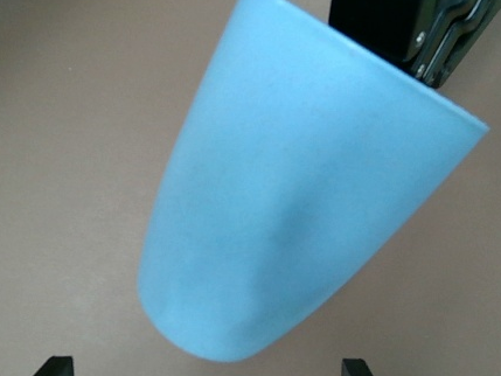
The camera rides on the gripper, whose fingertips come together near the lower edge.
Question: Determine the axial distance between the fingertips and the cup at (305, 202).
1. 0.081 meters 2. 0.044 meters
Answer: 2

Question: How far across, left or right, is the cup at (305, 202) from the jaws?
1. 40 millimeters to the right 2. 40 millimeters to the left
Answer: 1

